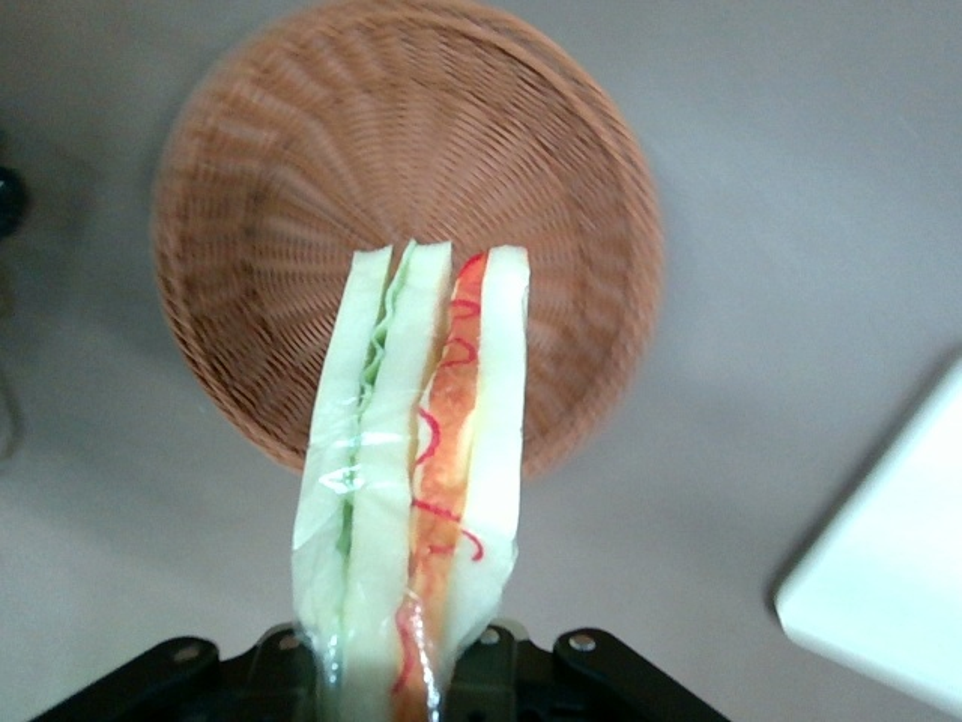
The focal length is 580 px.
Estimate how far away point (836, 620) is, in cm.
46.9
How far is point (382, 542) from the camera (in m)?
0.10
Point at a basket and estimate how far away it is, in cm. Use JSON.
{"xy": [369, 124], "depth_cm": 35.5}
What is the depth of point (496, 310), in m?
0.13
